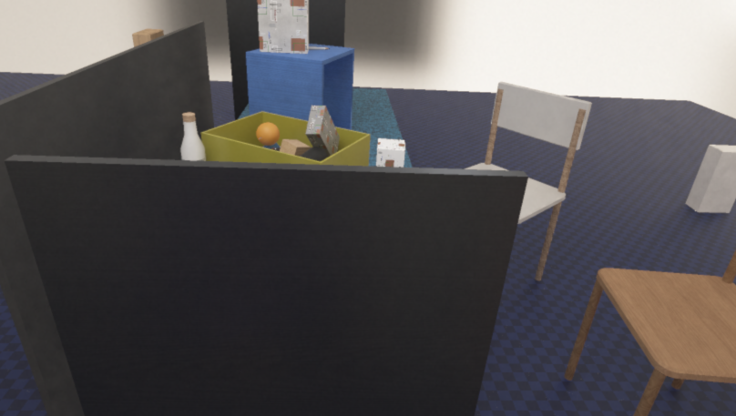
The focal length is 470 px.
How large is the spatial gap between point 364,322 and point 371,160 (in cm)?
92.5

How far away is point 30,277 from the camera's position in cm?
106.7

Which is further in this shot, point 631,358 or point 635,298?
point 631,358

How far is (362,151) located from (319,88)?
330 millimetres

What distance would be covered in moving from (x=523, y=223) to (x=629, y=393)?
3.991 feet

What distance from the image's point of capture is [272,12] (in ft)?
4.91

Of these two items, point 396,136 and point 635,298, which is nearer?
point 635,298

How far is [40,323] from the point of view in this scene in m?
1.11

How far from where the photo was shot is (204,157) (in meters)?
1.25

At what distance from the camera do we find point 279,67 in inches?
59.75

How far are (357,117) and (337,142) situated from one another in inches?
29.03

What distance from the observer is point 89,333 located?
0.74 m

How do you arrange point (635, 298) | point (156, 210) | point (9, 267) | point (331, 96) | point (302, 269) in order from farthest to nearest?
point (331, 96) → point (635, 298) → point (9, 267) → point (302, 269) → point (156, 210)

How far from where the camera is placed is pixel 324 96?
1817 mm

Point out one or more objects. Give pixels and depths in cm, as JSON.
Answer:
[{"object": "box", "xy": [322, 130], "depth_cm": 120.9}]

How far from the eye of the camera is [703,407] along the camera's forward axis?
5.325 feet

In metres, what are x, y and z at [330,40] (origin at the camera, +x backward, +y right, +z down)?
(-2.362, -0.190, -0.841)

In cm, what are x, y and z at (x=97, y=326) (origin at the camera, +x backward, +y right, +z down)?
(-73.1, -42.1, 18.4)
